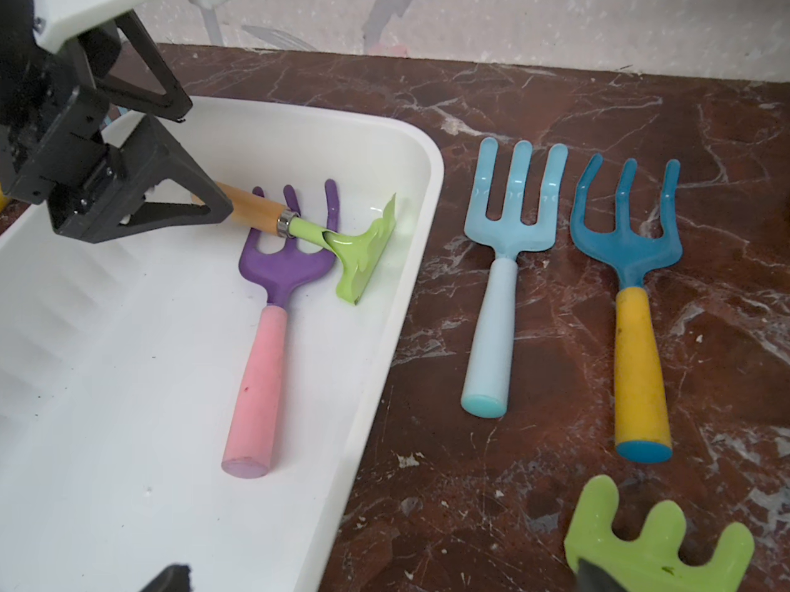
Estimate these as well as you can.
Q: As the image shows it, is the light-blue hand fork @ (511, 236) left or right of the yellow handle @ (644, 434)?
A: Left.
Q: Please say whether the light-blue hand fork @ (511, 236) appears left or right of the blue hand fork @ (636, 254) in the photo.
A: Left.
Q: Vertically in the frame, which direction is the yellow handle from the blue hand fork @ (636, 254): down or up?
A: Down.
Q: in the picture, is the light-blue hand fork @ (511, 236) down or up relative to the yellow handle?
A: Up.
